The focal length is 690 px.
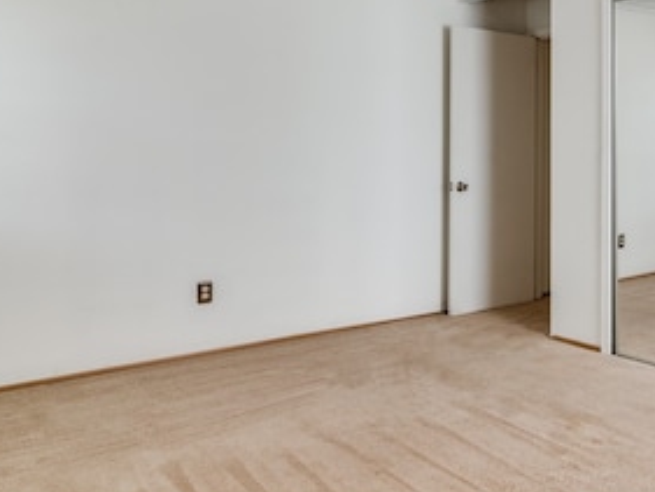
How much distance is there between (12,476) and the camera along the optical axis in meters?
2.92

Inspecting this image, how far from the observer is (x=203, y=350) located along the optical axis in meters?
4.30

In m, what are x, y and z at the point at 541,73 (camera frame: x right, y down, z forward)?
(1.64, -1.32, 5.02)

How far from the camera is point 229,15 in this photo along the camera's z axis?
4.11 meters

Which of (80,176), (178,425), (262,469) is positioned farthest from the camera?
(80,176)

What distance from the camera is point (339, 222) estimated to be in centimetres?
460

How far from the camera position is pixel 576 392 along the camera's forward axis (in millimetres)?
3214

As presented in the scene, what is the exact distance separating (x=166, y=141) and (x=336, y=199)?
109 centimetres

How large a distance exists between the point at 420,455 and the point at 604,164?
196 centimetres

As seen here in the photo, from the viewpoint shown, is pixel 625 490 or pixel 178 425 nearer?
pixel 625 490

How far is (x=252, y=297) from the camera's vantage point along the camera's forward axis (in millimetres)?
4396

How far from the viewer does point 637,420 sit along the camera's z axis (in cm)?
284

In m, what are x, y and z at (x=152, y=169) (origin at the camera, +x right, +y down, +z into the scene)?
(-0.91, -0.44, 4.06)

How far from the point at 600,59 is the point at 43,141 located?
2948mm

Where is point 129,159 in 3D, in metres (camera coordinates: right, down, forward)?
(-1.01, -0.48, 4.01)

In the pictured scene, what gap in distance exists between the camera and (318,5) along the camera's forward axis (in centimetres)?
433

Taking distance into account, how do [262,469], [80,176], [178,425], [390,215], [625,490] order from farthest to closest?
[390,215] → [80,176] → [178,425] → [262,469] → [625,490]

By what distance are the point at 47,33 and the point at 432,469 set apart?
2.81m

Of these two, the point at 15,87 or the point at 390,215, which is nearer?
the point at 15,87

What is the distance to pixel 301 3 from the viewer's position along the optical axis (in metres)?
4.29

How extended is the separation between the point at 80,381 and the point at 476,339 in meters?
2.13

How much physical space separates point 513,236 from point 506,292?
1.38ft

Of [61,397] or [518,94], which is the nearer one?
[61,397]
